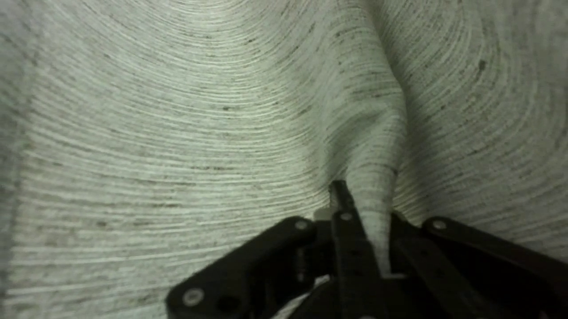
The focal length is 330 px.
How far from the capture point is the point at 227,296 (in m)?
0.09

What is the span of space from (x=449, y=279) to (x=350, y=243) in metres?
0.03

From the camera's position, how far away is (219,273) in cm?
9.5

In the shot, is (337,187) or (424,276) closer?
(424,276)

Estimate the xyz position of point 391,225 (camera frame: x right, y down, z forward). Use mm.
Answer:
(39, 24, 122)

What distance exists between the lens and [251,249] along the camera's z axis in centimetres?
10.6

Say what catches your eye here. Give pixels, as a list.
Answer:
- grey curtain (177, 132)

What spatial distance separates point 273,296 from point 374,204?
5.6cm

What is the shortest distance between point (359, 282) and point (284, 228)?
4.0cm

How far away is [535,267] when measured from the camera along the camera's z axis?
96 millimetres

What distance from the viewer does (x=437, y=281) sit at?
0.09 metres

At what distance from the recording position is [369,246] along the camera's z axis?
0.10m

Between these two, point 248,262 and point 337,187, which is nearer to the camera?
point 248,262

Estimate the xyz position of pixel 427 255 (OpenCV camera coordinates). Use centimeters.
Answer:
(4.2, 2.8, 9.6)

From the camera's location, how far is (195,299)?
85 mm

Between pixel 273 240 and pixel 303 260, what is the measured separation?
1.8cm

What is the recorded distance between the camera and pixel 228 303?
8.7cm
